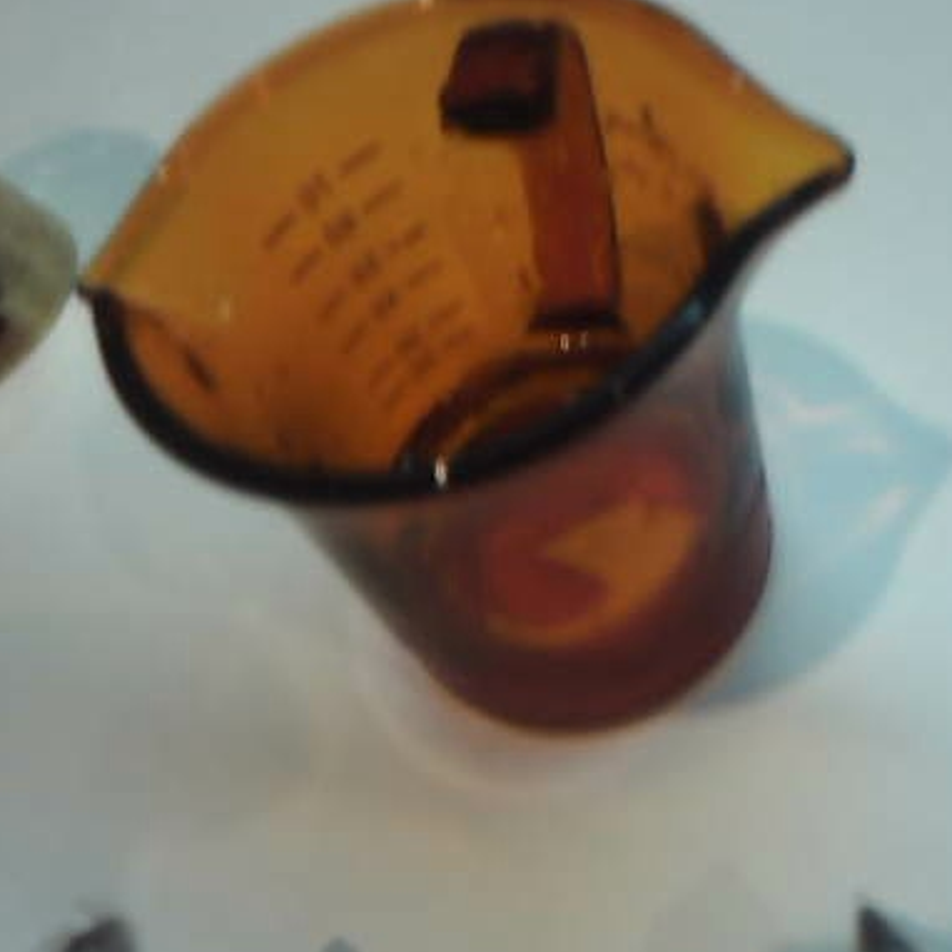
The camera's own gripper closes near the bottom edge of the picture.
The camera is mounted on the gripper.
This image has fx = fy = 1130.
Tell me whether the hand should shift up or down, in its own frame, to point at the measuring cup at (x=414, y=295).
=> Up
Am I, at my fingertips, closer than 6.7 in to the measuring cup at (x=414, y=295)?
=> Yep
